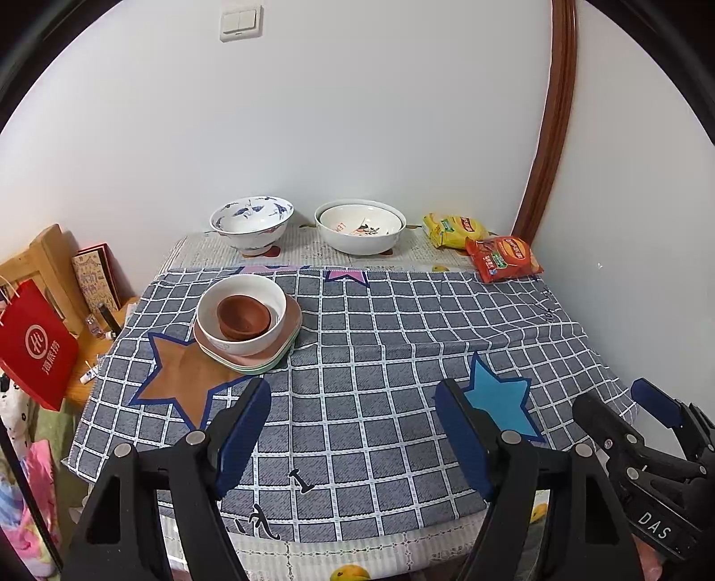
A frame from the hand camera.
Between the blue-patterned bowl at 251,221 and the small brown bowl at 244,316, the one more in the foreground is the small brown bowl.
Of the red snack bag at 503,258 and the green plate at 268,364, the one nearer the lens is the green plate.
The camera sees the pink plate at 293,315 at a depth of 38.2 centimetres.
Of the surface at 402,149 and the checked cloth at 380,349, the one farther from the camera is the surface at 402,149.
